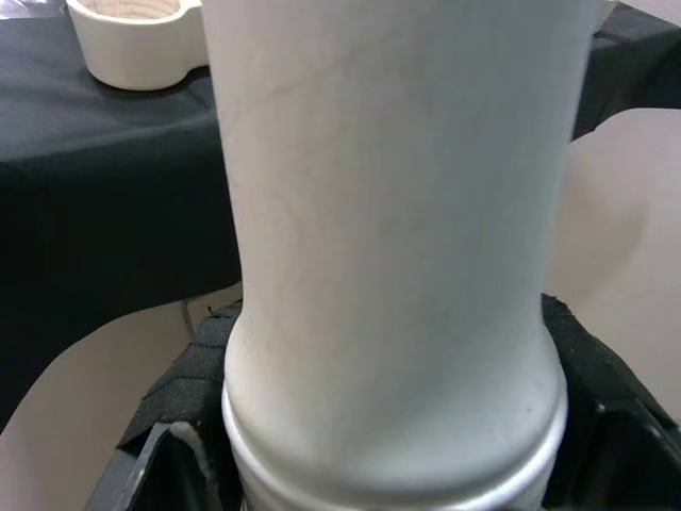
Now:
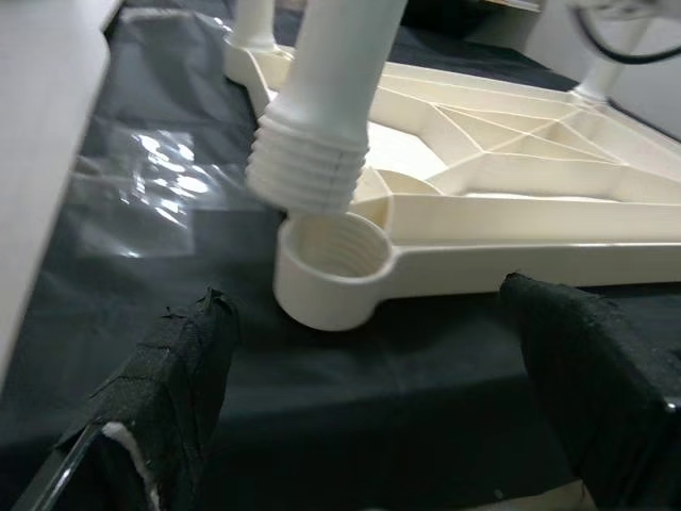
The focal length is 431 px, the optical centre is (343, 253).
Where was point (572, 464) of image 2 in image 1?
on the gripper
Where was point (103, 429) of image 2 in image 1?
on the gripper
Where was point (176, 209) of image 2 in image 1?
out of view
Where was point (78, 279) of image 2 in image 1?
out of view
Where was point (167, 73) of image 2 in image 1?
out of view
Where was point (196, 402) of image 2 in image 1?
on the gripper
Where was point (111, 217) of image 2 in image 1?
out of view
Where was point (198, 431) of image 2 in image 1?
on the gripper
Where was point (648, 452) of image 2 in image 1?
on the gripper
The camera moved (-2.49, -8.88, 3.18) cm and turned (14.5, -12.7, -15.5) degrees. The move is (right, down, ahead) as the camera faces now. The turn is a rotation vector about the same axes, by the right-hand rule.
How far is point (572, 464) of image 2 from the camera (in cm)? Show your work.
Match in image 1: it moves with the camera, so can't triangulate
Estimated depth ≈ 7.4 cm
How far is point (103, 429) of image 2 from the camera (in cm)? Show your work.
Match in image 1: it moves with the camera, so can't triangulate
Estimated depth ≈ 5.7 cm
